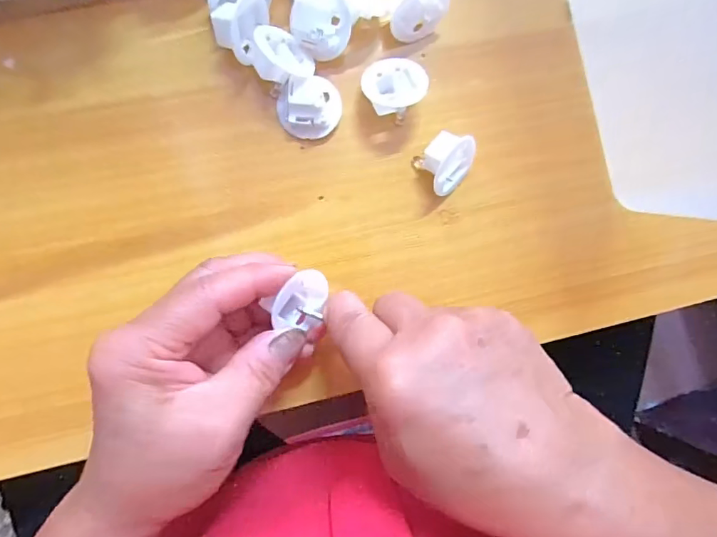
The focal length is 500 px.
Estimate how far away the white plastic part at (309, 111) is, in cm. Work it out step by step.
Edge pixels: (276, 107), (342, 107)
Physical size: about 3.4 cm
Apparent size = 342 - 276 = 66 px
Depth = focal length * physical size / apparent size = 500 * 3.4 / 66 = 25.8 cm
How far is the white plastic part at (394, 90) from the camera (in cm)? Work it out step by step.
Edge pixels: (422, 66), (376, 114)
Physical size: about 3.5 cm
Apparent size = sqrt((422 - 376)^2 + (114 - 66)^2) = 66 px
Depth = focal length * physical size / apparent size = 500 * 3.5 / 66 = 26.5 cm
